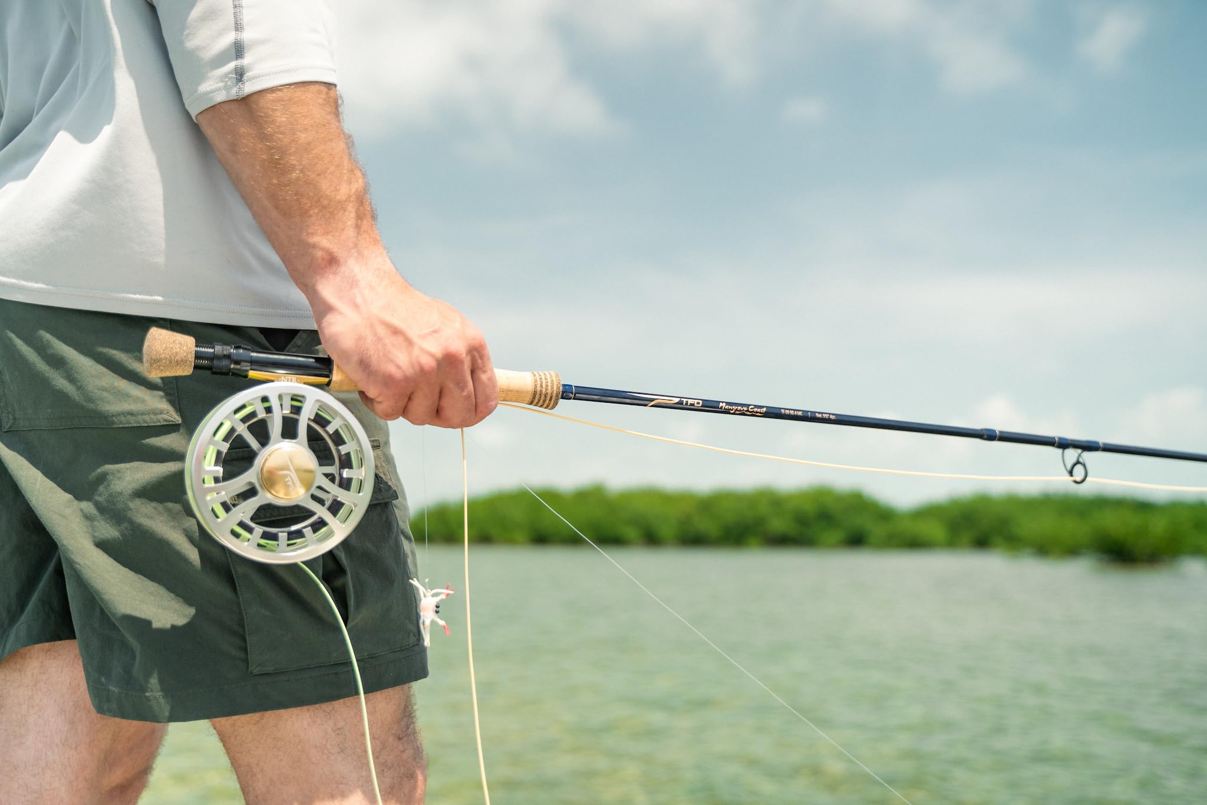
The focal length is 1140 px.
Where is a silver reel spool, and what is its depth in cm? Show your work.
Location: (279, 472)
Endpoints: (185, 484), (370, 462)
Apparent span = sqrt((370 - 185)**2 + (484 - 462)**2) = 186 px
Physical span ~ 10.1 cm
Distance = focal length * physical span / apparent span = 1140 * 10.1 / 186 = 61.9 cm
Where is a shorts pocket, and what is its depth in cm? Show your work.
Location: (350, 584)
Endpoints: (249, 654), (406, 536)
Apparent span = sqrt((406 - 249)**2 + (654 - 536)**2) = 196 px
Physical span ~ 11.1 cm
Distance = focal length * physical span / apparent span = 1140 * 11.1 / 196 = 64.6 cm
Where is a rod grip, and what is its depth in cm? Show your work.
Location: (508, 386)
Endpoints: (332, 379), (559, 388)
Apparent span = sqrt((559 - 332)**2 + (388 - 379)**2) = 227 px
Physical span ~ 14.3 cm
Distance = focal length * physical span / apparent span = 1140 * 14.3 / 227 = 71.8 cm
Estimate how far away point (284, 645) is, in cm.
62.2
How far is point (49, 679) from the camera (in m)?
0.658
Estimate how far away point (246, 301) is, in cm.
63.3
